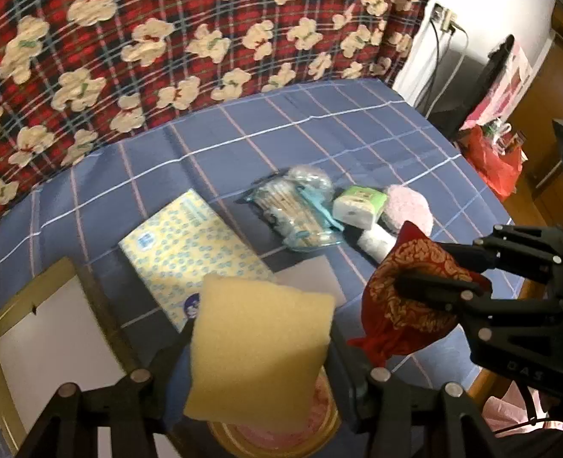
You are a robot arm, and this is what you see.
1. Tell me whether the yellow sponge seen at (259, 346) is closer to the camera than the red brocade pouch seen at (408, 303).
Yes
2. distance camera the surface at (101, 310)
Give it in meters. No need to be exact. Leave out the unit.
0.19
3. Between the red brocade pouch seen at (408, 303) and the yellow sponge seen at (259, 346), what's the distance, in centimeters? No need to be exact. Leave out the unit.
10
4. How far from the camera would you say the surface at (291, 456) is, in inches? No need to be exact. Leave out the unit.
6
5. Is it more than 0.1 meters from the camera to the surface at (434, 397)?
No
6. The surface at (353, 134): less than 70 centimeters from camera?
Yes
